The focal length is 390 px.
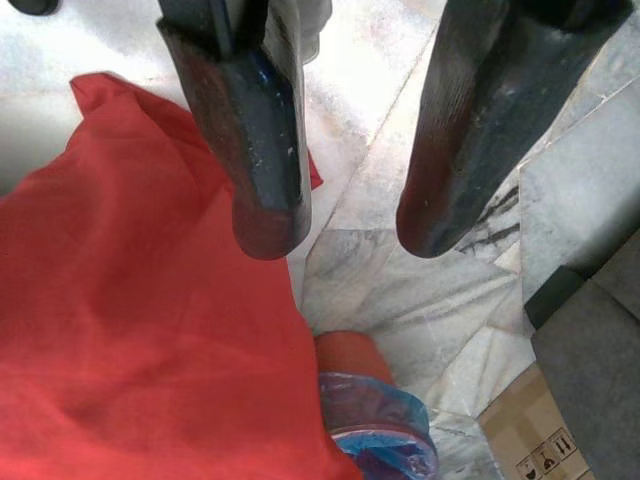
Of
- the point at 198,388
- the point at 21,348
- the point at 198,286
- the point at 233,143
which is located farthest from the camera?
the point at 198,286

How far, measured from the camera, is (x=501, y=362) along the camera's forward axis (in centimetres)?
93.7

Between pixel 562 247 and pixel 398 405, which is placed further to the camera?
pixel 562 247

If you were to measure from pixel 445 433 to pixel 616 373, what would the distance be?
568mm

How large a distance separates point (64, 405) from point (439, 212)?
0.747 ft

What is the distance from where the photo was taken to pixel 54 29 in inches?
20.35

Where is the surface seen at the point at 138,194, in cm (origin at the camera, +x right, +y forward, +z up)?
(-16.5, 35.4, 4.5)

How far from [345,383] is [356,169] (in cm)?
35.5

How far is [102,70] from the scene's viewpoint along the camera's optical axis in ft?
1.790

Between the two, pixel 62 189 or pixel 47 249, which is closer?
pixel 47 249

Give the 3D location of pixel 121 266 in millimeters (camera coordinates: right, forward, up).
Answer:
(-145, 284, -16)

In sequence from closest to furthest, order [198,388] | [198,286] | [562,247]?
[198,388], [198,286], [562,247]

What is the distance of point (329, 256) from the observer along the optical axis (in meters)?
0.748

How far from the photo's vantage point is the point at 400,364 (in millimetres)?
909

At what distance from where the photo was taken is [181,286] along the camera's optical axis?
301 mm

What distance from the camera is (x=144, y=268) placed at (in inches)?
11.68

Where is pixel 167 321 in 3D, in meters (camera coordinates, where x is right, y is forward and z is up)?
(-0.106, 0.270, -0.053)

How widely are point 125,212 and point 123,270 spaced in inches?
2.54

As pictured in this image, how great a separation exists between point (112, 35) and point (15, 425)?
0.512m

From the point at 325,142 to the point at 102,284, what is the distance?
0.441m

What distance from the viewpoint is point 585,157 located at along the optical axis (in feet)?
2.237

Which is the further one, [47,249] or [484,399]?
[484,399]

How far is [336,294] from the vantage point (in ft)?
2.611
